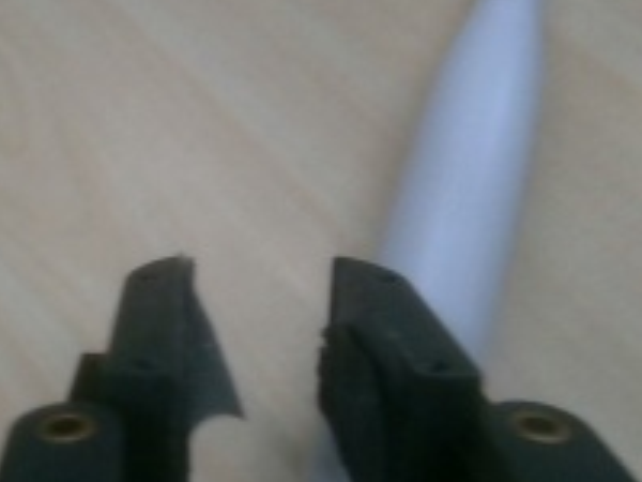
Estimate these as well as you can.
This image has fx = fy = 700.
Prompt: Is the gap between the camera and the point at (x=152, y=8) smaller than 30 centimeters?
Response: yes

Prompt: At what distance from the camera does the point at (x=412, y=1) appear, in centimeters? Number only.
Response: 19.7

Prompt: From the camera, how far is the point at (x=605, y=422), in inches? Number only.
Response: 5.7

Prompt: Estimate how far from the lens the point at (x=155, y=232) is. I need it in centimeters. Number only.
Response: 15.8

